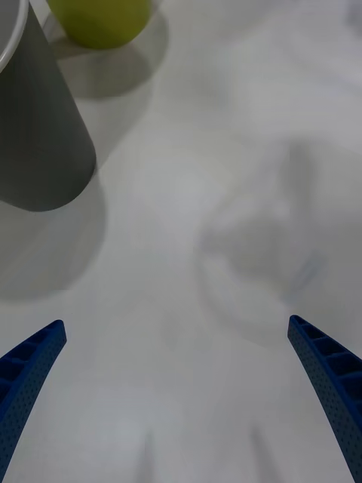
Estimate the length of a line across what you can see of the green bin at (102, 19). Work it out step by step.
Actual span: about 13.6 cm
Edges: (60, 24), (146, 24)
Apparent span = 146 - 60 = 86 px
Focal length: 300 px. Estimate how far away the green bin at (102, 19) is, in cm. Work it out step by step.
Depth = focal length * actual span / apparent span = 300 * 13.6 / 86 = 47.4 cm
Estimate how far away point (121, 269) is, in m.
0.400
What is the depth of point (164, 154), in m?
0.434
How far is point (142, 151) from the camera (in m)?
0.437
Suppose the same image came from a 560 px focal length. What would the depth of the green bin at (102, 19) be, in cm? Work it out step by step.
Depth = focal length * actual span / apparent span = 560 * 13.6 / 86 = 88.6 cm
